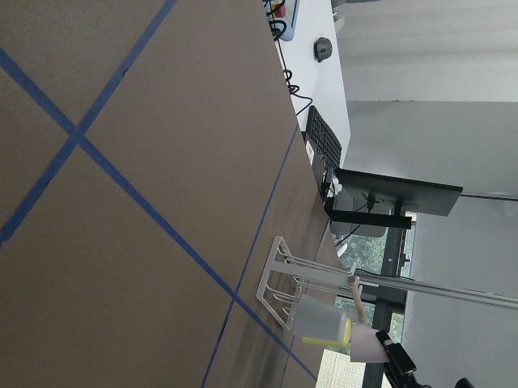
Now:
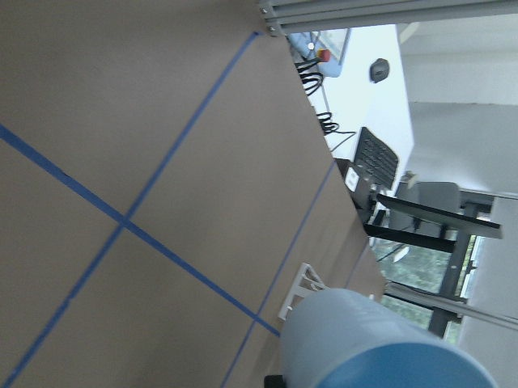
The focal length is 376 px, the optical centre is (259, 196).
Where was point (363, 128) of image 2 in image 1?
[312, 107]
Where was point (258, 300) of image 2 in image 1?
[236, 274]
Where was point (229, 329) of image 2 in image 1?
[208, 308]
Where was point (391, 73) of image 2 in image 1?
[333, 52]
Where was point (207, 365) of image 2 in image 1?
[186, 355]
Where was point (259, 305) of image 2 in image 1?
[237, 280]
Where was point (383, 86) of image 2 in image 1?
[326, 66]
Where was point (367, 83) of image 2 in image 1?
[312, 60]
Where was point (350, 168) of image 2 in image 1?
[308, 141]
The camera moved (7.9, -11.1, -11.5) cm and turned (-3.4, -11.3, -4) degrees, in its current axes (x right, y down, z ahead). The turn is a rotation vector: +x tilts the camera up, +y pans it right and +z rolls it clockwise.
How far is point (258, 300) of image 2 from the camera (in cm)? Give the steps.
Match in image 1: (236, 274)
Lens distortion: small
Corrected for the turn = (236, 274) rotated by (3.4, 11.3, 4) degrees = (306, 252)
Disparity in x = 306 - 258 = 48 px
Pixels from centre = 306 - 259 = 47 px
Depth = (focal length * move right - pixels from centre * move ahead) / disparity = (376 * 7.9 - 47 * (-11.5)) / 48 = (2970.4 - (-540.5)) / 48 = 3510.9 / 48 = 73.1 cm
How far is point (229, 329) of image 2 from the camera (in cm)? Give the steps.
Match in image 1: (208, 308)
Lens distortion: small
Corrected for the turn = (208, 308) rotated by (3.4, 11.3, 4) degrees = (276, 282)
Disparity in x = 276 - 229 = 47 px
Pixels from centre = 276 - 259 = 17 px
Depth = (focal length * move right - pixels from centre * move ahead) / disparity = (376 * 7.9 - 17 * (-11.5)) / 47 = (2970.4 - (-195.5)) / 47 = 3165.9 / 47 = 67.4 cm
